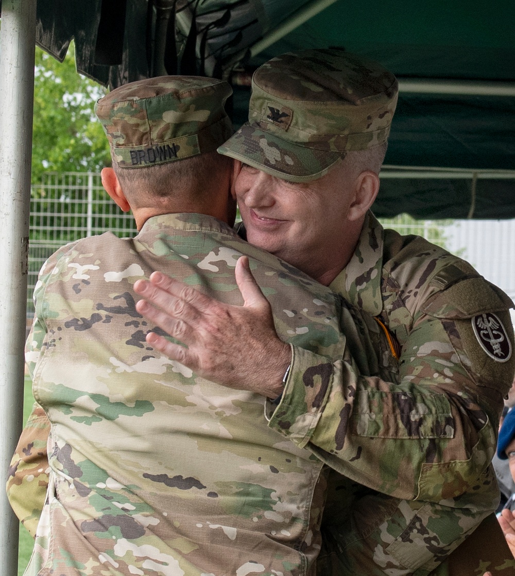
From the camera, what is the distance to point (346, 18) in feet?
12.4

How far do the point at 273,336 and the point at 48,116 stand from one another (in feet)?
76.7

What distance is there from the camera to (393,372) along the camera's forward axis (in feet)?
6.17

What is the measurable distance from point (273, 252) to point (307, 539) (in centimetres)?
85

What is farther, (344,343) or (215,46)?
(215,46)

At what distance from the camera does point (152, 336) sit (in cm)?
139

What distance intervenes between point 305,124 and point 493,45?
2228 millimetres

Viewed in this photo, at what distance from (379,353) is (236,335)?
56cm

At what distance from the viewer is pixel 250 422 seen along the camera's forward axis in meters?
1.59

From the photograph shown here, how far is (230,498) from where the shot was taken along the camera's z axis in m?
1.60

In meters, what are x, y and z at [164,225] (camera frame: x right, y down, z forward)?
(-0.22, -0.14, 1.77)

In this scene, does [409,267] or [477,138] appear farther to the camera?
[477,138]

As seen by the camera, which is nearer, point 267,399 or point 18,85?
point 267,399

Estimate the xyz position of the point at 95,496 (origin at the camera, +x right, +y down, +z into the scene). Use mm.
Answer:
(-344, 442, 1617)

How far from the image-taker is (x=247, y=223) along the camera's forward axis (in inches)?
87.6

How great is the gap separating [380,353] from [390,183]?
471cm

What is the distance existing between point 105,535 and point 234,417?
1.20ft

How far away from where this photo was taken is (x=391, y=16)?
12.0 ft

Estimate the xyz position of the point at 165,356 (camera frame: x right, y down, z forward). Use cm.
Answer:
(-19, 14, 159)

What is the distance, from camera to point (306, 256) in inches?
88.3

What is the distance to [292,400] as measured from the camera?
4.97 feet

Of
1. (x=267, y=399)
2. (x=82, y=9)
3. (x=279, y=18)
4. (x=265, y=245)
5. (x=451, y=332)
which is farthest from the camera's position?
(x=279, y=18)

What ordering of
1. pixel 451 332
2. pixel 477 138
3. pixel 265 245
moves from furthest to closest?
pixel 477 138 > pixel 265 245 > pixel 451 332
